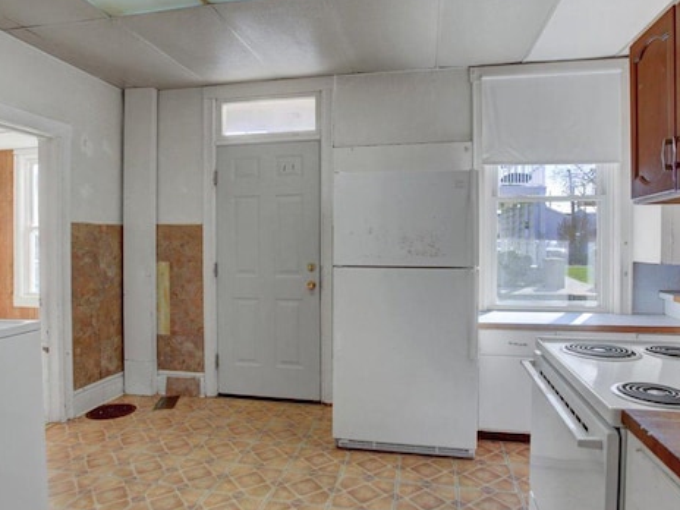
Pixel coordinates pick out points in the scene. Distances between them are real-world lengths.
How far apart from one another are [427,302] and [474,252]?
406mm

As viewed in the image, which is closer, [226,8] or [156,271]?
[226,8]

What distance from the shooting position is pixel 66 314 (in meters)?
3.29

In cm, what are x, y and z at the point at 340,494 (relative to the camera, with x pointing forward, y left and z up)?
(239, 0, -126)

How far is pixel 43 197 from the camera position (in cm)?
320

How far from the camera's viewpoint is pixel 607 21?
2.74m

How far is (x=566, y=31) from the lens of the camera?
2.86m

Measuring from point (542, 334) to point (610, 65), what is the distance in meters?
2.01

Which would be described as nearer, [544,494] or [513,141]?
[544,494]

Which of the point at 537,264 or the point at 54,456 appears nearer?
the point at 54,456

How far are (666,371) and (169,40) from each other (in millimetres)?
3165

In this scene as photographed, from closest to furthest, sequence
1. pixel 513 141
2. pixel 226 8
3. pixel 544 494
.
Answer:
pixel 544 494
pixel 226 8
pixel 513 141

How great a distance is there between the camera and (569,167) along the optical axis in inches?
136

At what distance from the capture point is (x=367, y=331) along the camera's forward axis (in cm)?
282

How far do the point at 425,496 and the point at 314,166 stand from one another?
2.46m

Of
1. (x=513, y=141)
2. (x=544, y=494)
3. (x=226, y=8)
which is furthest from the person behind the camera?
(x=513, y=141)

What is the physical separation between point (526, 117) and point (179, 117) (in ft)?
9.28

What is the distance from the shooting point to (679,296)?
303 centimetres

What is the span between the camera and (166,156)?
3901 millimetres

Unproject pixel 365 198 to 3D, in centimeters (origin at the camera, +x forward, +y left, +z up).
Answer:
(280, -16, 35)

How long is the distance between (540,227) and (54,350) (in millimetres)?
3715

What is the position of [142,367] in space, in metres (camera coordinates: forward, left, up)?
(3.87, 1.69, -0.96)

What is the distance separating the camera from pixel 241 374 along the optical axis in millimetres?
3841
